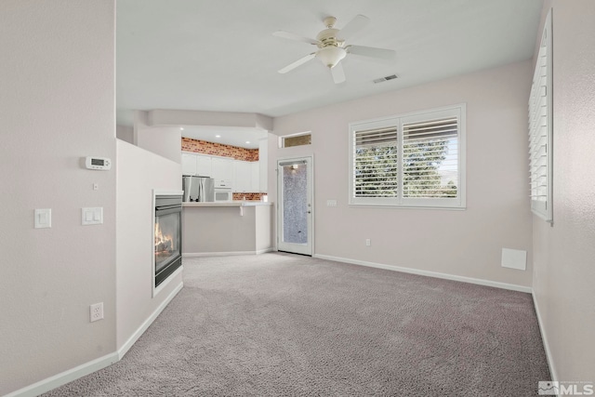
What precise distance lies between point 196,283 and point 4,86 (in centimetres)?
303

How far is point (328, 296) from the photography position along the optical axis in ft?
11.8

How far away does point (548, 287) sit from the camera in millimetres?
2250

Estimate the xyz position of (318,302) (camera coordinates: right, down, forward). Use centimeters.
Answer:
(23, 115, 338)

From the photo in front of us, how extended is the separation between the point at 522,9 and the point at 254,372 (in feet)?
12.1

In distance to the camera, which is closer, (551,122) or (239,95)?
(551,122)

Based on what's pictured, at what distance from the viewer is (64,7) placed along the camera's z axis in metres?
1.94

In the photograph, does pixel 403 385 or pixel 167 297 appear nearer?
pixel 403 385

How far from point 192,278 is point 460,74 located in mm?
4658

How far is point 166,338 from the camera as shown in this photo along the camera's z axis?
2533 millimetres

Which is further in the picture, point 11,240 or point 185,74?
point 185,74

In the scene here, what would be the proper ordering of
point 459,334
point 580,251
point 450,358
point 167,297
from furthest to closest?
1. point 167,297
2. point 459,334
3. point 450,358
4. point 580,251

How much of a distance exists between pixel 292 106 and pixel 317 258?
9.41 ft

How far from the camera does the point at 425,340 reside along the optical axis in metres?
2.47

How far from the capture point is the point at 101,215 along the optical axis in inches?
83.8

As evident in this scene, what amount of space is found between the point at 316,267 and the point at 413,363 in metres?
2.97

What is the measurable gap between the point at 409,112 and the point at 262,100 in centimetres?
242

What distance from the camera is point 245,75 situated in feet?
13.8

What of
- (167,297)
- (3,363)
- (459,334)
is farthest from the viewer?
(167,297)

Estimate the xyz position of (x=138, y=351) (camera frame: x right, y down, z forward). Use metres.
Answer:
(-1.21, 1.16, 2.32)

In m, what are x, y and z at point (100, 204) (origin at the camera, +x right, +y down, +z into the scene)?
(-1.36, 0.04, 2.13)

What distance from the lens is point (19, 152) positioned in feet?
5.82

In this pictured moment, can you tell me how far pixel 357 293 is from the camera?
3.70 m
